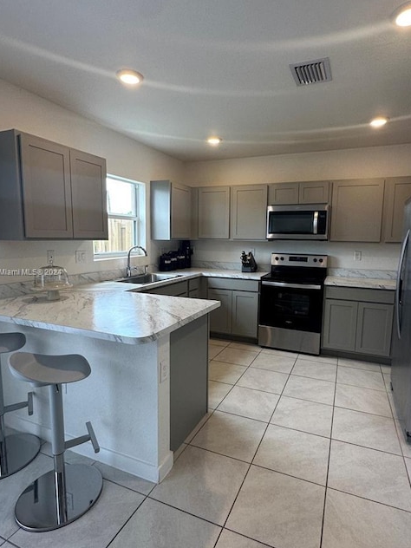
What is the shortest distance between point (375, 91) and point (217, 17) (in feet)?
4.76

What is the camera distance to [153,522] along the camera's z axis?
4.84ft

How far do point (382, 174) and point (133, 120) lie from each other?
9.92ft

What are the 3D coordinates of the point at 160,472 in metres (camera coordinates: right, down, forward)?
(-0.25, 1.14, 1.72)

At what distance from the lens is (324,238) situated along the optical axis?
3533 mm

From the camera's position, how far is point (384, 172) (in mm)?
3515

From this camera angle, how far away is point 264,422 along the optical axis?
2.22 m

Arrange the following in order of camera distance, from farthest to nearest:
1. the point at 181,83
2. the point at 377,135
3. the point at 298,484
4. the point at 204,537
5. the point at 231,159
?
1. the point at 231,159
2. the point at 377,135
3. the point at 181,83
4. the point at 298,484
5. the point at 204,537

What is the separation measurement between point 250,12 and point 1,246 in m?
2.33

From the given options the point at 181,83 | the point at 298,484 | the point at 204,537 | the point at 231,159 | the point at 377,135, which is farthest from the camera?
the point at 231,159

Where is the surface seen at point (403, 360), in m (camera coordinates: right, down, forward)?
(1.52, 0.66, 2.13)

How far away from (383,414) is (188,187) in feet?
11.7

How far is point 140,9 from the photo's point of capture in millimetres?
1528

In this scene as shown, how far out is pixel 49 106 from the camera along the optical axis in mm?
2699

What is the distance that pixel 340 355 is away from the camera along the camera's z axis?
3369 mm

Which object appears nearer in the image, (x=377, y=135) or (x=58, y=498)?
(x=58, y=498)

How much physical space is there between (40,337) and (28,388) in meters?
0.44

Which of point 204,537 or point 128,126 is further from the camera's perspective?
point 128,126

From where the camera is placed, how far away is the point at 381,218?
10.8ft

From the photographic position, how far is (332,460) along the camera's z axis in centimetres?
182

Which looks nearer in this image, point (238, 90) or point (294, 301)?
point (238, 90)

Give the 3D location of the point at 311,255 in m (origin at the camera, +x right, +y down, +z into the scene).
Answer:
(1.46, -0.25, 3.88)

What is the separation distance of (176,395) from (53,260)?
177 cm
